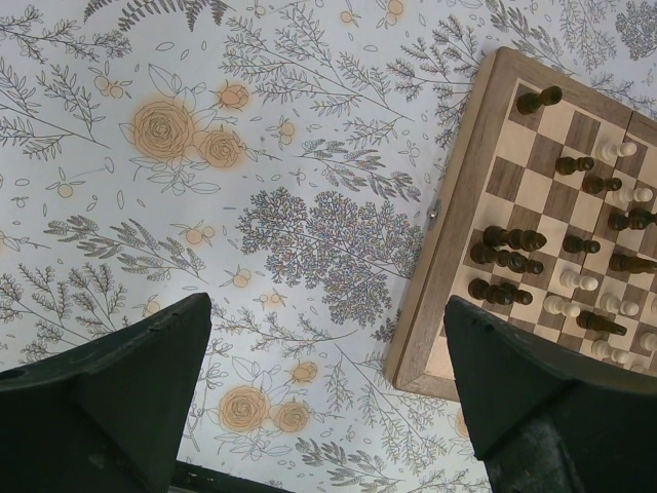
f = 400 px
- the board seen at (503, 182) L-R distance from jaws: Right 0.14 metres.
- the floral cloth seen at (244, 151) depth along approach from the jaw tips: 0.17 metres.
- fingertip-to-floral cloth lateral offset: Left 0.06 metres.
